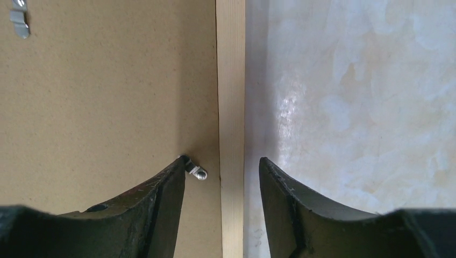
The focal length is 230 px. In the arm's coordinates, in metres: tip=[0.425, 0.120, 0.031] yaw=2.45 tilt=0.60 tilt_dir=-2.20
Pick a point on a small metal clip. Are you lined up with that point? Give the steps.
Small metal clip: at (18, 18)
Spot straight below the gripper: (222, 159)
Offset right in the image ≈ -0.118 m
Offset up in the image ≈ 0.085 m
Image right, in the arm's axes = (cos(yaw), sin(yaw)) = (cos(2.45), sin(2.45)) = (-0.770, 0.638)
Image up, in the arm's axes = (-sin(yaw), cos(yaw)) = (-0.638, -0.770)
Move = offset right · image right + offset up · image up = -0.118 · (-0.770, 0.638) + 0.085 · (-0.638, -0.770) = (0.037, -0.141) m
New position = tip + move = (0.425, 0.120) + (0.037, -0.141) = (0.462, -0.021) m
Distance to move = √(0.037² + (-0.141)²) = 0.146 m
Lined up (within 0.02 m)? 0.146 ≥ 0.02, so no
